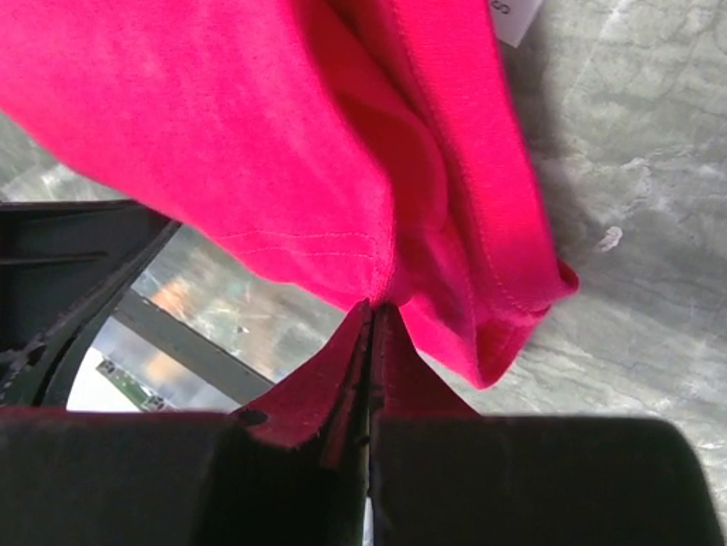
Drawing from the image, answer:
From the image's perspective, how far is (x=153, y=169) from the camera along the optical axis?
0.170 m

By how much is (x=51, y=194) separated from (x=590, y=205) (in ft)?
1.231

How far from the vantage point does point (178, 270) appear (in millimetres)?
337

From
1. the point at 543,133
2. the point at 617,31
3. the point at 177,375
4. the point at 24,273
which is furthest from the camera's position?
the point at 177,375

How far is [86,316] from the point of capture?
0.797ft

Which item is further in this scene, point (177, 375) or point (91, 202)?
point (177, 375)

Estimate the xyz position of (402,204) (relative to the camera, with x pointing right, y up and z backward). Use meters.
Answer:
(0.009, 0.015, -0.123)

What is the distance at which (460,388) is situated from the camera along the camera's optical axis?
0.223 meters

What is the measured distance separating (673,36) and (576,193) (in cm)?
4.0

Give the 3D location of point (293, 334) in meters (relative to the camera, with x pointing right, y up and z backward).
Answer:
(-0.037, -0.032, -0.298)

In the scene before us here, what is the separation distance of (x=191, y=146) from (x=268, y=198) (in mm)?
25

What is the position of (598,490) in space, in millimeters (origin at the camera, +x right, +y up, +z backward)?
(13, -12, -31)

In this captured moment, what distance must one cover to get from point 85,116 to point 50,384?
0.135 metres

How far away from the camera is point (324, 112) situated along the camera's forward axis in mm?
113

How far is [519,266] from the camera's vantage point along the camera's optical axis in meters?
0.129

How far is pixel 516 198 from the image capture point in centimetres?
11.7

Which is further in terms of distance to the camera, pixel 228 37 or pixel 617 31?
pixel 228 37

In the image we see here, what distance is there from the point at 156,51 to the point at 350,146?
0.183 feet

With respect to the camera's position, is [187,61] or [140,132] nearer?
[187,61]

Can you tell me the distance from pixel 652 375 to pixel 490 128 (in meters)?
0.087

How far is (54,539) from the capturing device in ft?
0.103

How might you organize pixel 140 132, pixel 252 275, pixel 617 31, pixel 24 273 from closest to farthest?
pixel 617 31 → pixel 140 132 → pixel 24 273 → pixel 252 275

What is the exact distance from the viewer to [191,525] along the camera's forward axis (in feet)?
0.104
